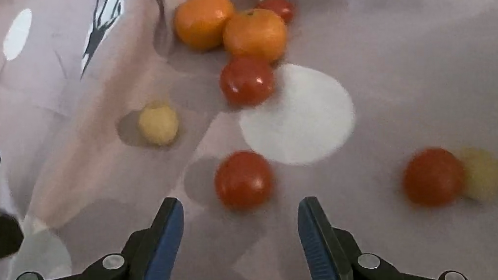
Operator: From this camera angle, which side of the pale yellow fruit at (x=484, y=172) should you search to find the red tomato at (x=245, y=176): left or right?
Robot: Left
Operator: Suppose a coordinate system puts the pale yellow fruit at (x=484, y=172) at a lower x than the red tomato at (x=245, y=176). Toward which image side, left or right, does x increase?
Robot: Left
